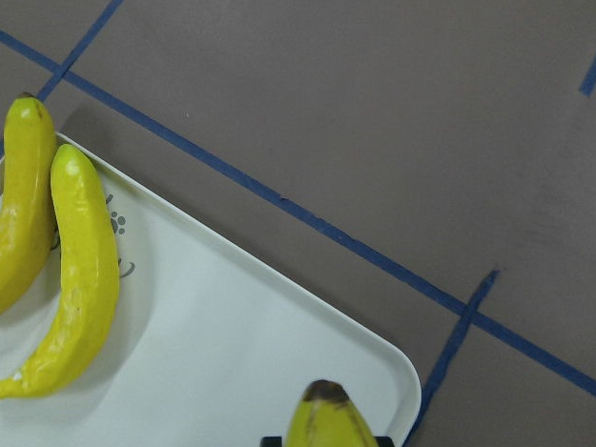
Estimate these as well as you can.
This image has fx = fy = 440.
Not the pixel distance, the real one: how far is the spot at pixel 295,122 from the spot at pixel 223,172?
about 0.070 m
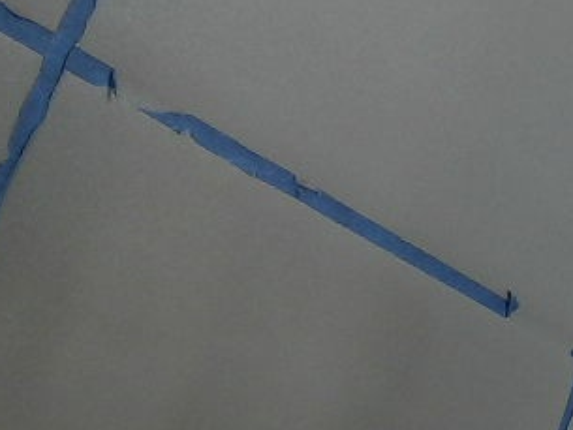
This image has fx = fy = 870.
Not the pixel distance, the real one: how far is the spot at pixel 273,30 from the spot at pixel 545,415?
about 0.303 m
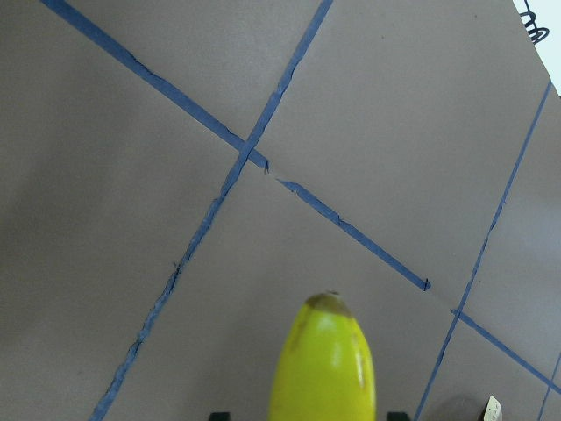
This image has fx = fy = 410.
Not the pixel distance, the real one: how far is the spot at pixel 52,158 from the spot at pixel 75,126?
about 0.025 m
